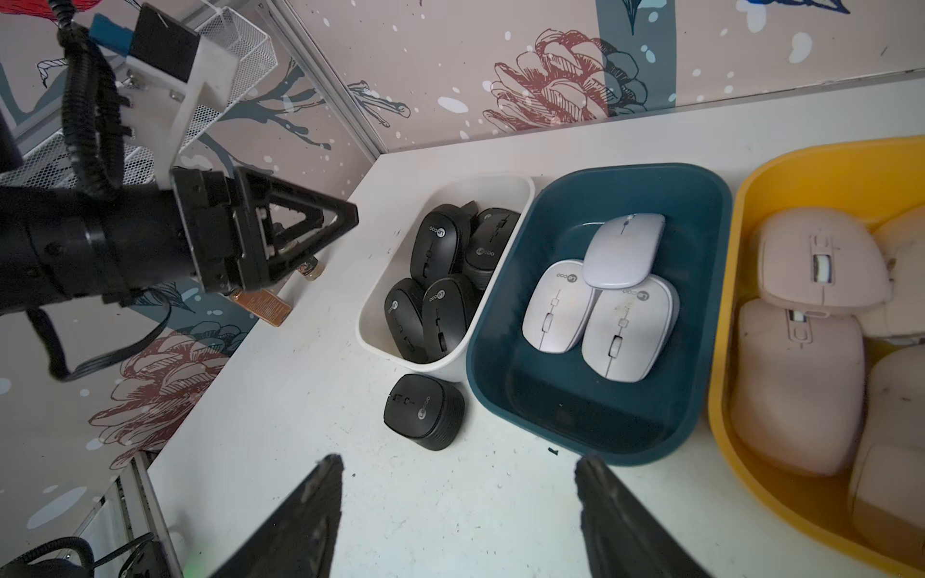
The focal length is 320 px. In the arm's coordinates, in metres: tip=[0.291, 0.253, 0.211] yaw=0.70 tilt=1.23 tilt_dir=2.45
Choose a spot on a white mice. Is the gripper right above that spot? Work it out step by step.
White mice: at (625, 325)
Going straight down, the gripper lands at: (589, 542)
Gap right in the image ≈ 0.068 m
Gap up in the image ≈ 0.129 m
Image right, in the arm's axes = (cos(yaw), sin(yaw)) = (cos(0.70), sin(0.70)) = (0.765, 0.644)
Image up, in the arm's axes = (-sin(yaw), cos(yaw)) = (-0.644, 0.765)
Move = gap right × image right + gap up × image up = 0.068 × (0.765, 0.644) + 0.129 × (-0.644, 0.765) = (-0.031, 0.142) m
Target = tip + move = (0.291, 0.253) + (-0.031, 0.142) = (0.260, 0.395) m
Length of the move = √((-0.031)² + 0.142²) = 0.145 m
Lined up (within 0.02 m)? 0.145 ≥ 0.02, so no
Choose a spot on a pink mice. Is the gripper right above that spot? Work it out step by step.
Pink mice: at (795, 390)
Going straight down, the gripper lands at: (589, 542)
Gap right in the image ≈ 0.141 m
Gap up in the image ≈ 0.060 m
Image right, in the arm's axes = (cos(yaw), sin(yaw)) = (cos(0.70), sin(0.70)) = (0.765, 0.644)
Image up, in the arm's axes = (-sin(yaw), cos(yaw)) = (-0.644, 0.765)
Move = gap right × image right + gap up × image up = 0.141 × (0.765, 0.644) + 0.060 × (-0.644, 0.765) = (0.069, 0.137) m
Target = tip + move = (0.291, 0.253) + (0.069, 0.137) = (0.360, 0.390) m
Length of the move = √(0.069² + 0.137²) = 0.153 m
Lined up (within 0.02 m)? 0.153 ≥ 0.02, so no
